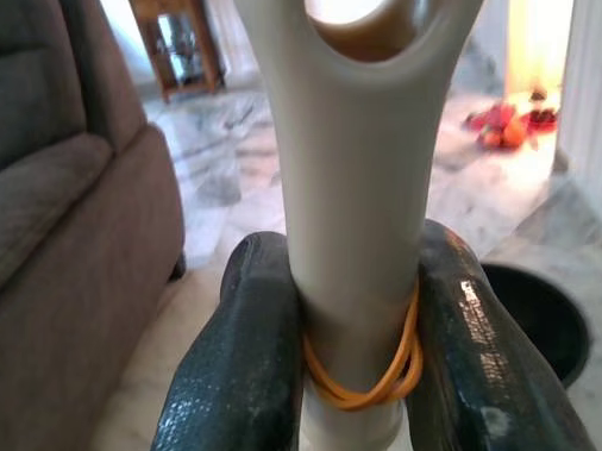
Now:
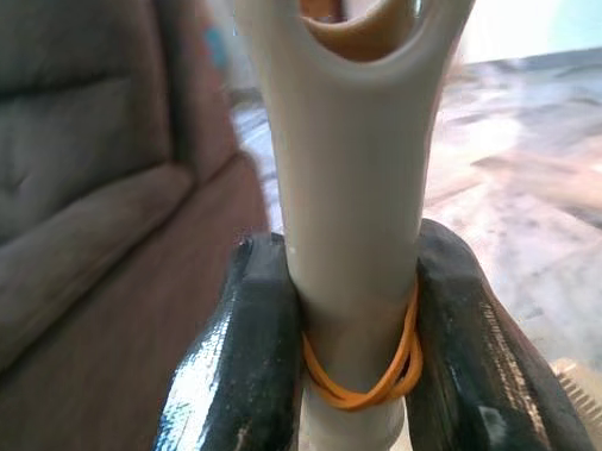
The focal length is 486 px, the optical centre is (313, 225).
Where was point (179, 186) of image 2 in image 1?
[102, 152]
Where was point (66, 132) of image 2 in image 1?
out of view
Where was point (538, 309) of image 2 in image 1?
hidden
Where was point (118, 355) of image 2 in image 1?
[69, 307]
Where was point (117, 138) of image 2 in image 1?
[37, 108]
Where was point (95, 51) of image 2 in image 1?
[6, 24]
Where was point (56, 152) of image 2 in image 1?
out of view
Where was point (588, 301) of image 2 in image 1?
[449, 222]
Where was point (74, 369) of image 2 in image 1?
[29, 324]
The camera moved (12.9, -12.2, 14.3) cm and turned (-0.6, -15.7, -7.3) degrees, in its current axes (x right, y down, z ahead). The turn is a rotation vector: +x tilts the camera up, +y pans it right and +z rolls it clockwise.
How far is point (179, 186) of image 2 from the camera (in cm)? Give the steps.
In image 1: (102, 152)
Lens distortion: small
Corrected for the turn = (102, 152) rotated by (0.6, 15.7, 7.3) degrees = (256, 136)
Parallax in x = 256 - 179 = 77 px
Pixels from centre = 256 - 313 = -57 px
Depth = (focal length * move right - pixels from centre * move ahead) / parallax = (486 * 12.9 - (-57) * 14.3) / 77 = (6269.4 - (-815.1)) / 77 = 7084.5 / 77 = 92.0 cm
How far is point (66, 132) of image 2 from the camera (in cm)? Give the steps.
In image 1: out of view, so can't triangulate
Depth ~ 88.5 cm
